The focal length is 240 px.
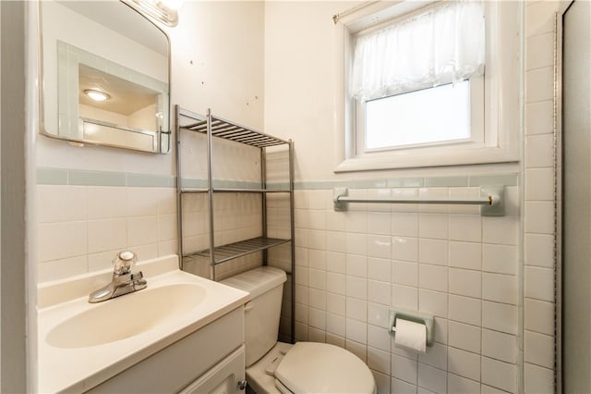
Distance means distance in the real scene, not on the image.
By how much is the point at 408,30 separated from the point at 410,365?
160 centimetres

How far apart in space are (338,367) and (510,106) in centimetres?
125

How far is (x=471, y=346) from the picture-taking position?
0.97 meters

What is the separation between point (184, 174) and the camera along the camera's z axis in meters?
1.06

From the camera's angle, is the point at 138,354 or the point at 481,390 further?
the point at 481,390

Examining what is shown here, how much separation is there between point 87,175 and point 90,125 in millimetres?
166

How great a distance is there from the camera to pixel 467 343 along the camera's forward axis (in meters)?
0.98

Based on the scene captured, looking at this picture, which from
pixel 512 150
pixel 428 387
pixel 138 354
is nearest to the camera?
pixel 138 354

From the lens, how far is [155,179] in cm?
96

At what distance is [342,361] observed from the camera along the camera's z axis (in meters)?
1.05

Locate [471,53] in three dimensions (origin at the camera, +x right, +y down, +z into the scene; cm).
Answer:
(75, -61, 101)

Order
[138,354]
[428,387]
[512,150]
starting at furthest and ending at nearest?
[428,387]
[512,150]
[138,354]

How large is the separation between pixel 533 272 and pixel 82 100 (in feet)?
5.41

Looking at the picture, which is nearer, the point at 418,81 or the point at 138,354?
the point at 138,354

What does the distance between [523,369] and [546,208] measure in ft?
1.92

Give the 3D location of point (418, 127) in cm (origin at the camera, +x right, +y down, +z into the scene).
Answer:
(61, -35, 117)

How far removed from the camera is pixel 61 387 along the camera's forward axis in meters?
0.41

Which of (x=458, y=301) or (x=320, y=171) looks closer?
(x=458, y=301)

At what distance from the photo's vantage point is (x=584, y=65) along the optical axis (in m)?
0.68

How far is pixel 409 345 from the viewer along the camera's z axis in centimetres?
98

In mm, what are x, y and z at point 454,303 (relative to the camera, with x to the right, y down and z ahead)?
(676, 453, 1001)

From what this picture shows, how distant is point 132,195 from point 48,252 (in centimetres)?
28

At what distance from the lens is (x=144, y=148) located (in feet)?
3.01
